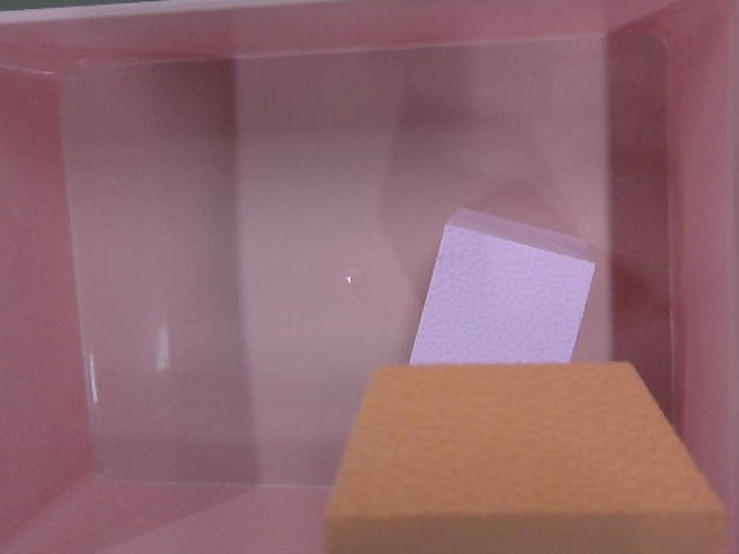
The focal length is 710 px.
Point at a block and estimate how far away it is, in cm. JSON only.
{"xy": [553, 458], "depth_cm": 9.8}
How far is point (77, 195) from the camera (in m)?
0.364
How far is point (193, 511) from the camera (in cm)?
35.1
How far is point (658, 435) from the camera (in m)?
0.101
